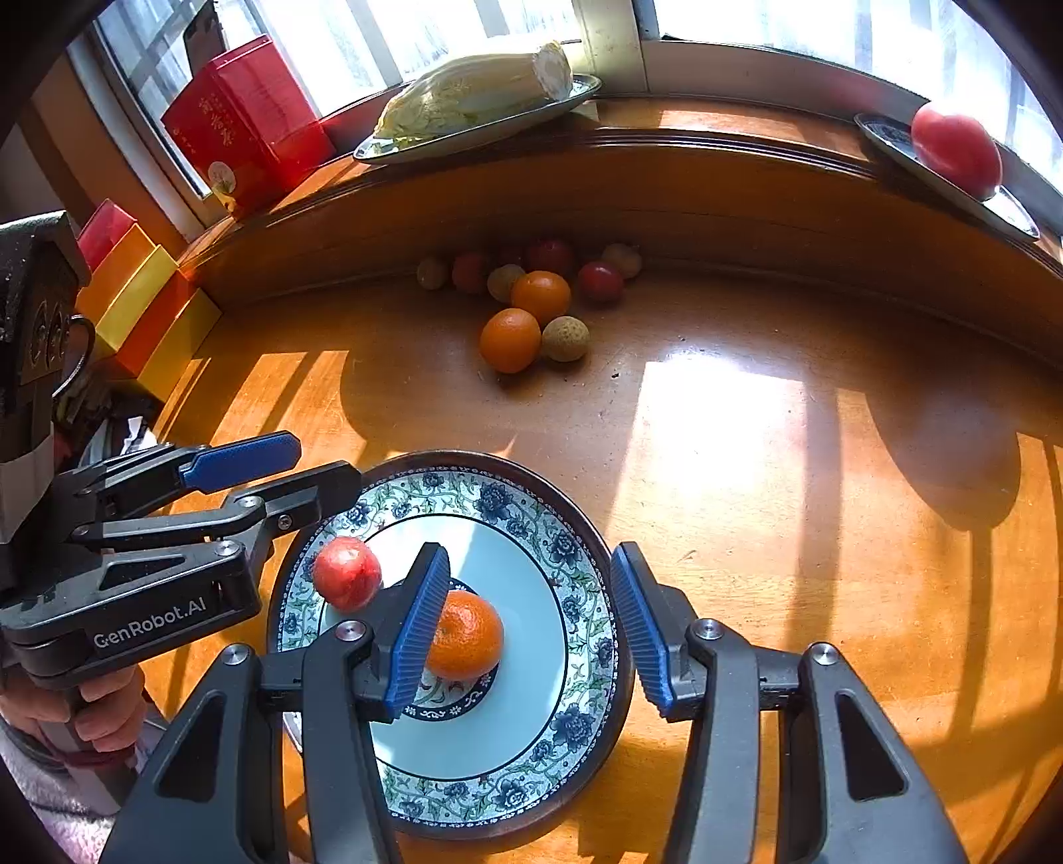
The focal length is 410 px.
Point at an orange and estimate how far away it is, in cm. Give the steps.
Position in the image: (511, 337)
Edge pixels: (488, 363), (534, 317)
Size in pixels = √((534 - 488)² + (363 - 317)²) = 65 px
True size ≈ 3.4 cm
Depth = focal length · true size / size in pixels = 410 · 3.4 / 65 = 21.4 cm
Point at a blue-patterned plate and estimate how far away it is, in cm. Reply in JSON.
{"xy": [485, 757], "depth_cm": 13.0}
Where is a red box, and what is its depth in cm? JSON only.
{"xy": [260, 148], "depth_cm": 24.8}
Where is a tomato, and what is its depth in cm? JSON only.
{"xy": [345, 571], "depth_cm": 15.8}
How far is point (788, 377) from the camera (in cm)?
18.5
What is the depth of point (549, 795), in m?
0.109
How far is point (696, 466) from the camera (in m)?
0.177
